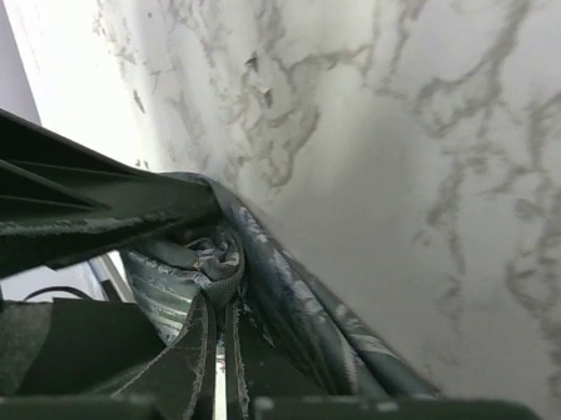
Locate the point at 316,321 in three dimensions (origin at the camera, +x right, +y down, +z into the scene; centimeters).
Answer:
(0.8, 2.7, 11.9)

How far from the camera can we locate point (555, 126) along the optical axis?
6.5cm

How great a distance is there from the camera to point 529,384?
0.268ft

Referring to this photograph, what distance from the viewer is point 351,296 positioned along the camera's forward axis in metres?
0.117

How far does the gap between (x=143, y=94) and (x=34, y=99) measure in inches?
14.57

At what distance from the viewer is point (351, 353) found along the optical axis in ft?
0.368

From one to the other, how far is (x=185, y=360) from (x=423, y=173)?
5.5cm

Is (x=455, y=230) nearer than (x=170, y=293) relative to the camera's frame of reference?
Yes

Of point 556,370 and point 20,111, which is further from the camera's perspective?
point 20,111

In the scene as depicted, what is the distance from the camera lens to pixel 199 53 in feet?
0.460

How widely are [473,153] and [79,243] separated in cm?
9.4

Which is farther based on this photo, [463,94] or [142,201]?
[142,201]

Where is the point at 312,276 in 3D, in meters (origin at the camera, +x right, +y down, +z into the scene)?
(0.008, 0.018, 0.128)

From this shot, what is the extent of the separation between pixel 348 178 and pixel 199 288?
0.060m

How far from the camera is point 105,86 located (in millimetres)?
240

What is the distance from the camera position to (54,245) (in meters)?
0.116

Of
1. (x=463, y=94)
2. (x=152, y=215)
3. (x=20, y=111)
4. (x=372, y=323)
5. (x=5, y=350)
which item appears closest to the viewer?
(x=463, y=94)

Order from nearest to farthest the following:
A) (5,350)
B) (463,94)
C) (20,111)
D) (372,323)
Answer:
(463,94) < (372,323) < (5,350) < (20,111)

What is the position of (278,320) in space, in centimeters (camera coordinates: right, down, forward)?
(-0.1, 3.0, 13.3)

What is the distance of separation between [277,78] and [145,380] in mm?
70

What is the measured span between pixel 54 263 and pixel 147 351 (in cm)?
6.1

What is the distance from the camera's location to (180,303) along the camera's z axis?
0.148 meters

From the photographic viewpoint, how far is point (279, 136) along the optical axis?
120mm
